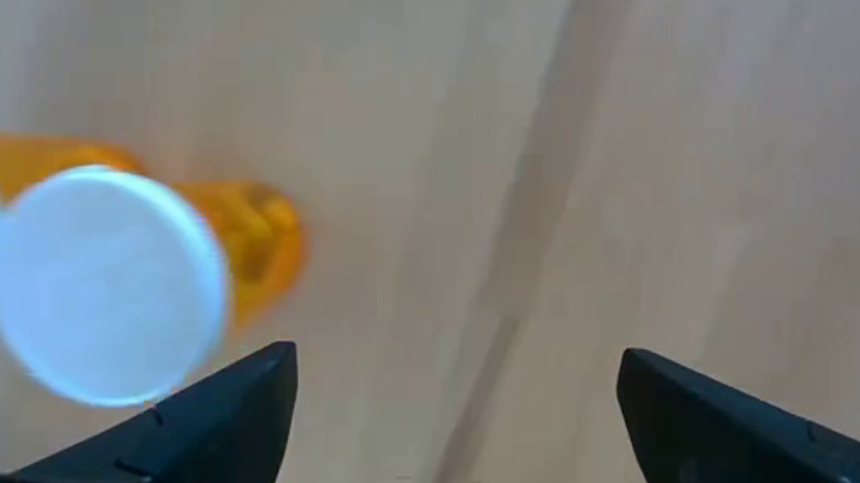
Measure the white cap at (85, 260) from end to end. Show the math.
Physical size ~ 4.5 cm
Edges: (26, 193), (186, 375)
Apparent size = sqrt((186 - 26)**2 + (375 - 193)**2) = 242 px
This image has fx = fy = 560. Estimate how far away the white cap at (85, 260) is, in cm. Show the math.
Depth = focal length * physical size / apparent size = 560 * 4.5 / 242 = 10.4 cm
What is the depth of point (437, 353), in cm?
16.7
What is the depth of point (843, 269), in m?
0.283
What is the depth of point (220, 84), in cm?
15.8
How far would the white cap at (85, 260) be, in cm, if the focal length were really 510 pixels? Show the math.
Depth = focal length * physical size / apparent size = 510 * 4.5 / 242 = 9.5 cm
